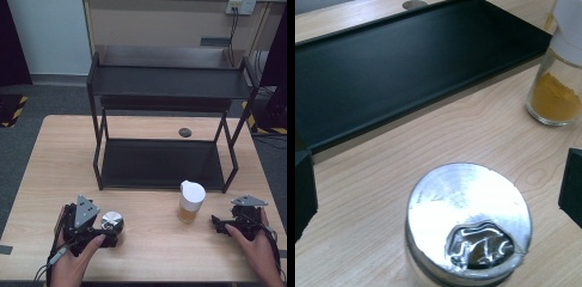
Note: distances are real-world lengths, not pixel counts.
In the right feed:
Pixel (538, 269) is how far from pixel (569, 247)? 2.8 centimeters
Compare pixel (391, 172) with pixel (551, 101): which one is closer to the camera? Pixel (391, 172)
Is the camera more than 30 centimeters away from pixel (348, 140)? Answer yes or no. No
